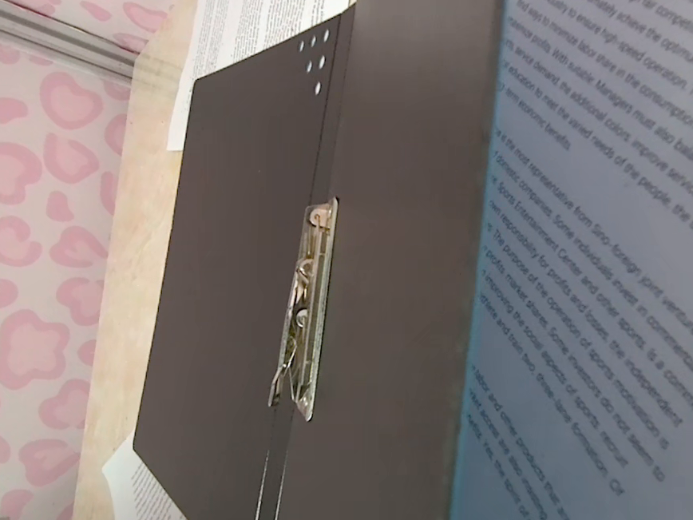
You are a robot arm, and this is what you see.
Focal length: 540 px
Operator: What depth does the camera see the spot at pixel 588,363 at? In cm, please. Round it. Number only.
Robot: 15
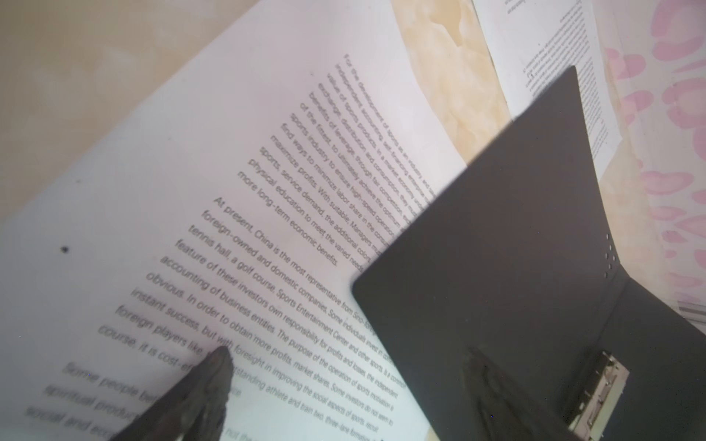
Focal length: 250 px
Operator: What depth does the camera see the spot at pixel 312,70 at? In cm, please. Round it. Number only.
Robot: 11
